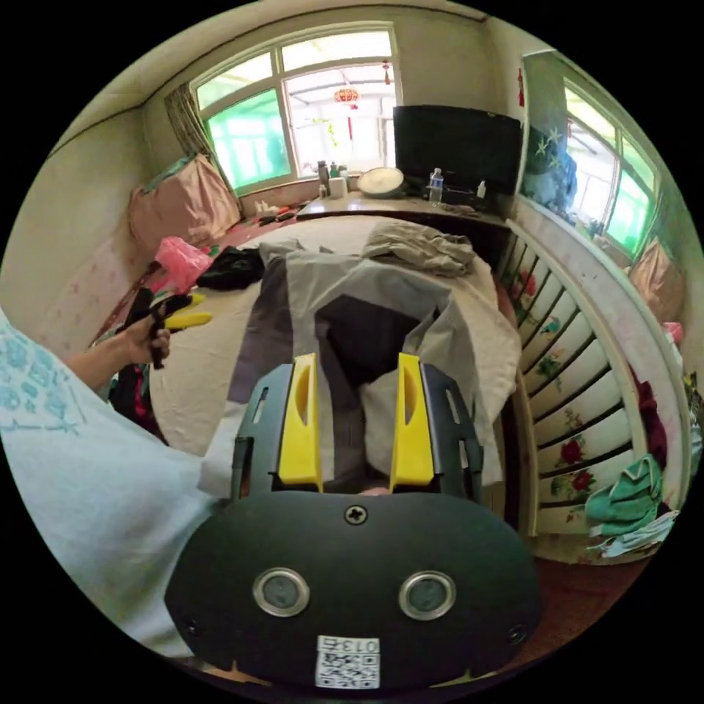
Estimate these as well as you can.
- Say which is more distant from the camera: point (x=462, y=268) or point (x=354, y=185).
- That would be point (x=354, y=185).
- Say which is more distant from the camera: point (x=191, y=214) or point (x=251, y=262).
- That would be point (x=191, y=214).
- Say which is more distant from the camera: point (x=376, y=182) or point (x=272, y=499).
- That would be point (x=376, y=182).
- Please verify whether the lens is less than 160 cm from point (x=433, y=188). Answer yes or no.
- yes
